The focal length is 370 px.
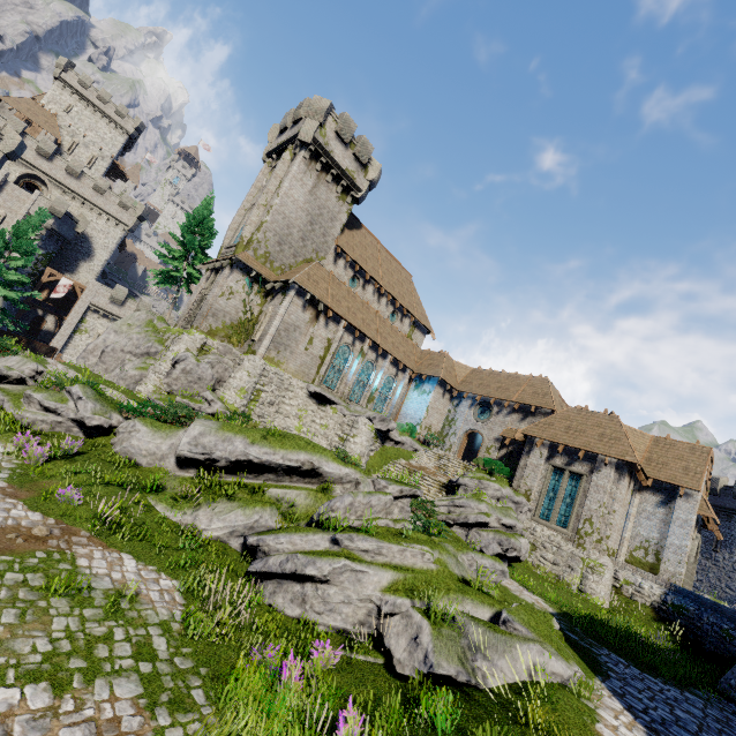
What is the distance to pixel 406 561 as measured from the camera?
33.1 ft

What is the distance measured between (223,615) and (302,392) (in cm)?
1857

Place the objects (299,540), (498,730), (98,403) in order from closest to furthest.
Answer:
(498,730)
(299,540)
(98,403)

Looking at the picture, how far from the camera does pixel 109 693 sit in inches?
206

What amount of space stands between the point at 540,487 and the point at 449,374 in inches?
516

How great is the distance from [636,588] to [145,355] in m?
32.5

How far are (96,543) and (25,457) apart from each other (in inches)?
192

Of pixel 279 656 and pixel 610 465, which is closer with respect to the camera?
pixel 279 656

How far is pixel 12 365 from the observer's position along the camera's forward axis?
15364mm

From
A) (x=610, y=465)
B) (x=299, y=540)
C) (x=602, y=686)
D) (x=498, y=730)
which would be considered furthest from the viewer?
(x=610, y=465)

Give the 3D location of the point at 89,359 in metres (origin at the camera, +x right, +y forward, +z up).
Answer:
(-20.35, 26.95, 0.65)

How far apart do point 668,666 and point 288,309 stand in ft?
79.9

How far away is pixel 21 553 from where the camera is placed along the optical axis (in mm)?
7392

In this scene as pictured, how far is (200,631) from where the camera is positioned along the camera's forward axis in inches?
285

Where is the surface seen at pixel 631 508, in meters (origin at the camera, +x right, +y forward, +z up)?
(16.21, 22.71, -8.61)

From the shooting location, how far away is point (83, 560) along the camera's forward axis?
8.01m

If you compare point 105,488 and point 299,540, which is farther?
point 105,488

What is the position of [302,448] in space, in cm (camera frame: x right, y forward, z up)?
(-258, 1461, -316)

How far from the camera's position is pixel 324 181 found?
29.6 meters

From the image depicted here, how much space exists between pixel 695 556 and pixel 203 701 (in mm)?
30023

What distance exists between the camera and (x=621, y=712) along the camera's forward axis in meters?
6.99

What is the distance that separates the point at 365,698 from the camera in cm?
700

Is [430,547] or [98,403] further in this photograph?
[98,403]
